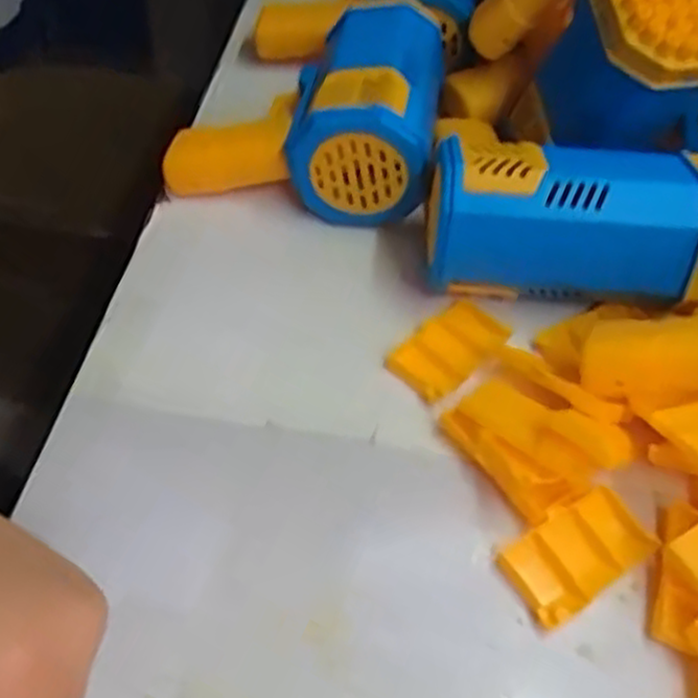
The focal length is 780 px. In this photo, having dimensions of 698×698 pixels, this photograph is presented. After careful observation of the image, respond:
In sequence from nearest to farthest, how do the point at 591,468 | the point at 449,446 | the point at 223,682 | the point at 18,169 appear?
the point at 223,682 → the point at 591,468 → the point at 449,446 → the point at 18,169

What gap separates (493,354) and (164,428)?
6.61 inches

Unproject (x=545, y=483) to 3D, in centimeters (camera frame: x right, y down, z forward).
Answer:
(8.4, 5.7, 33.9)

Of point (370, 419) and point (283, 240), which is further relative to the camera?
point (283, 240)

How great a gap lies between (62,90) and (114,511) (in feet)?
2.777

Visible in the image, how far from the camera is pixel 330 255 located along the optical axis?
0.450 metres

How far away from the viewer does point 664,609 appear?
1.056 ft

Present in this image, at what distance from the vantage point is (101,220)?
102.2cm

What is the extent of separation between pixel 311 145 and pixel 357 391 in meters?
0.138

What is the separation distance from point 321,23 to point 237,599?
405 mm

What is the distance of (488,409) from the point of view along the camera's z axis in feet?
1.203

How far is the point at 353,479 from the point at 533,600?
9.2cm

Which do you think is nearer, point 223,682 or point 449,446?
point 223,682

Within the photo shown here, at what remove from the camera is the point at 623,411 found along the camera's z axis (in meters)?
0.371

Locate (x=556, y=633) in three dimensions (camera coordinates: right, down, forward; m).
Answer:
(0.083, 0.115, 0.323)

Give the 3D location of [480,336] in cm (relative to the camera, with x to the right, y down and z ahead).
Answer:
(6.9, -0.6, 41.2)

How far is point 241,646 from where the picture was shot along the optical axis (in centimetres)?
31.0

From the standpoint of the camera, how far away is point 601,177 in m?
0.383

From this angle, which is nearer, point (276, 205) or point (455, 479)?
point (455, 479)

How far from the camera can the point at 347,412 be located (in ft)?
1.264

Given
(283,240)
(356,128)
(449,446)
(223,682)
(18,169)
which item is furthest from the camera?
(18,169)

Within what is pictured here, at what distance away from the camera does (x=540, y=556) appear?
13.30 inches

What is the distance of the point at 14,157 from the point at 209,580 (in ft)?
2.820
